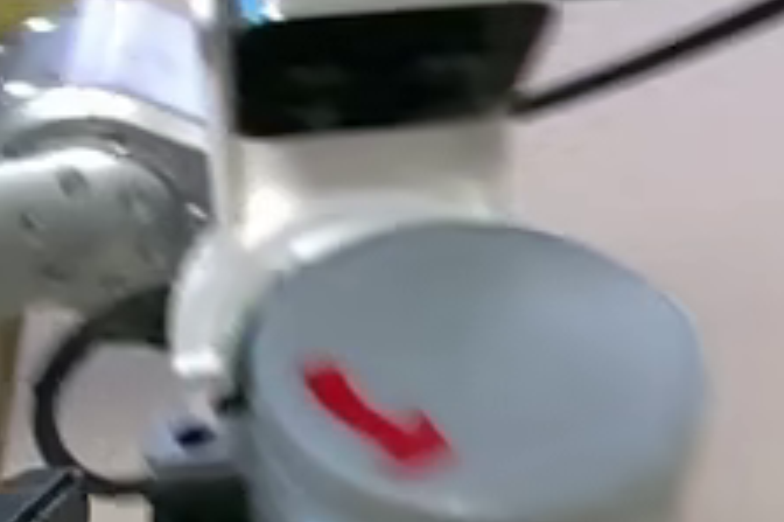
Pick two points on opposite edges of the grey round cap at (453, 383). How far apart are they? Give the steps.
Physical size: about 4.9 cm
Opposite edges: (246, 383), (701, 383)
Size in the image = 701 - 246 = 455 px
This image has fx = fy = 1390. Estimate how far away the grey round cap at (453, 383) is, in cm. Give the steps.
Depth = focal length * physical size / size in the image = 1390 * 4.9 / 455 = 15.0 cm
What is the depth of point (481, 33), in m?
0.18
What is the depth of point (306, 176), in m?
0.21
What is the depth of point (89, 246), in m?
0.27
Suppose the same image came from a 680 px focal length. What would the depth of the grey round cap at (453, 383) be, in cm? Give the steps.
Depth = focal length * physical size / size in the image = 680 * 4.9 / 455 = 7.3 cm
